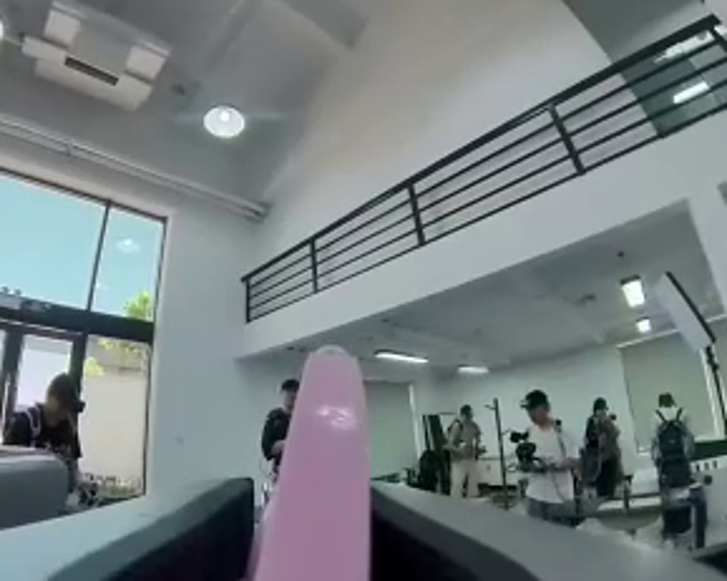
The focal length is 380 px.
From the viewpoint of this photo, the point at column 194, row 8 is 3.38 metres away.
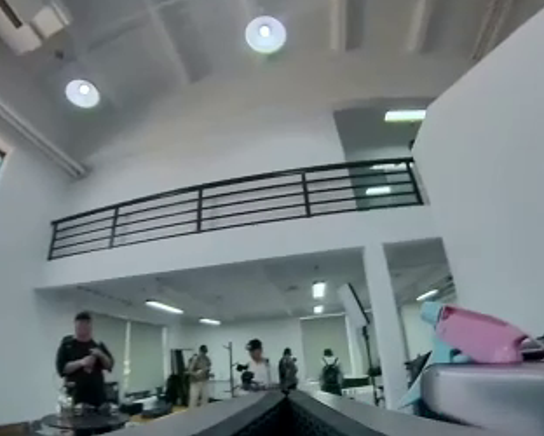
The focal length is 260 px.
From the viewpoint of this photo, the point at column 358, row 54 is 4.11 metres away.
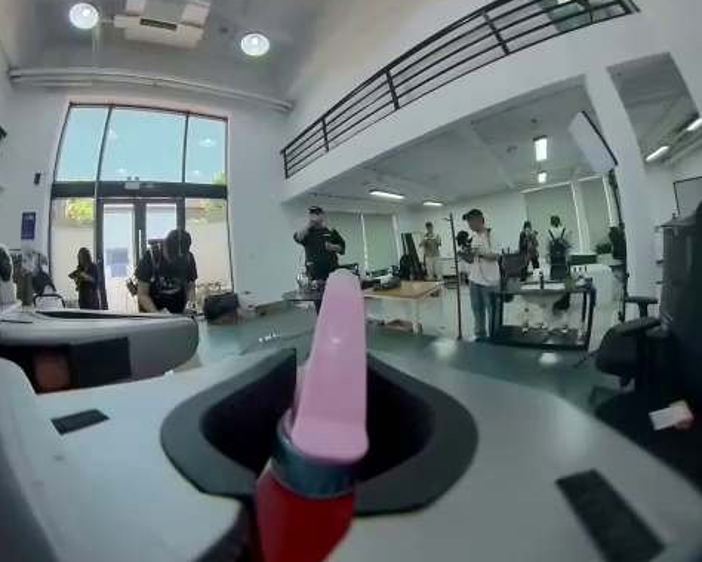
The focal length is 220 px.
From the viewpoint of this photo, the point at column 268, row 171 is 3.92 metres away.
